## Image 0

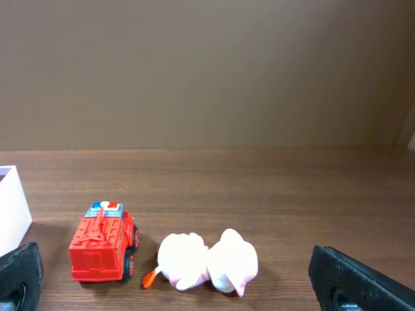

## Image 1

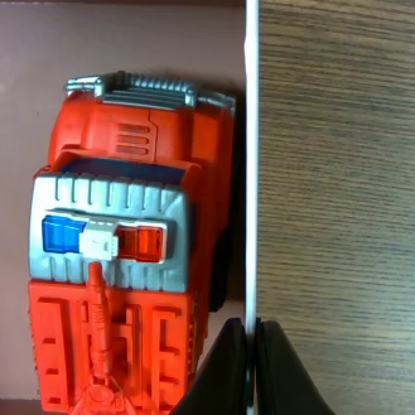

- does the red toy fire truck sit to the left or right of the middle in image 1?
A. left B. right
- A
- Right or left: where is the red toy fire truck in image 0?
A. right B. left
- B
